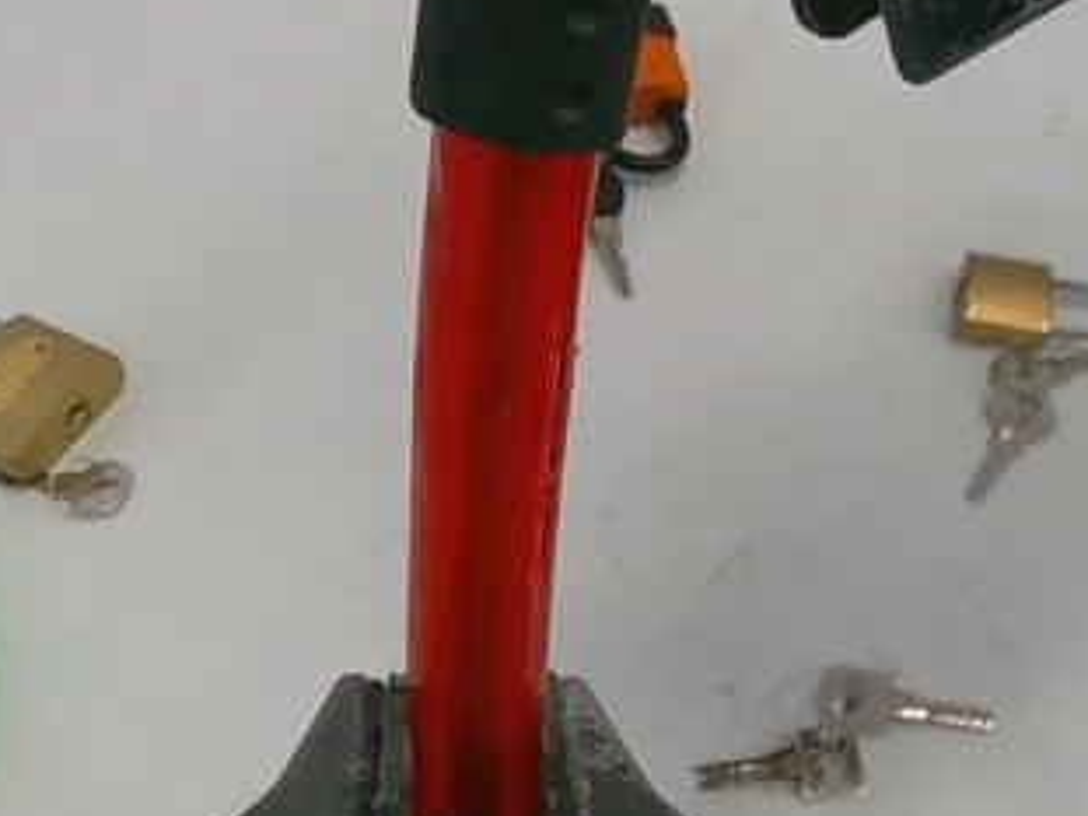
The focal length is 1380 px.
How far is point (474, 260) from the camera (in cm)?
10.4
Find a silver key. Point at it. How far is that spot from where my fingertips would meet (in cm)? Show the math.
Where the fingertips would meet: pixel (485, 709), depth ~ 14.9 cm
Silver key: pixel (869, 702), depth ~ 34.9 cm
Ahead = object depth - fingertip depth = 34.9 - 14.9 = 20.0 cm
Right of the fingertips ~ 9.8 cm
Down from the fingertips ~ 2.2 cm
Straight-line distance = sqrt(ahead**2 + right**2 + down**2) = sqrt(20.0**2 + 9.8**2 + 2.2**2) = 22.4 cm
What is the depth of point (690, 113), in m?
0.485
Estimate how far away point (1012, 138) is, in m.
0.472
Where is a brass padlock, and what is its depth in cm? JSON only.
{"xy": [29, 386], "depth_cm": 40.2}
